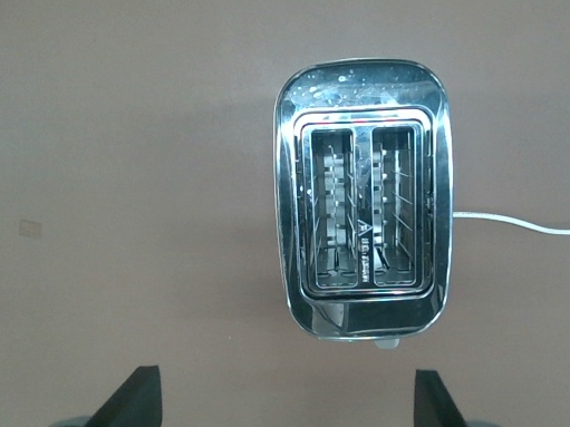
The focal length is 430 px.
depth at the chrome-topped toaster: 38 centimetres.
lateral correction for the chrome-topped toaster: Right.
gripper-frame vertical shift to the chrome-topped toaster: 4 centimetres up.
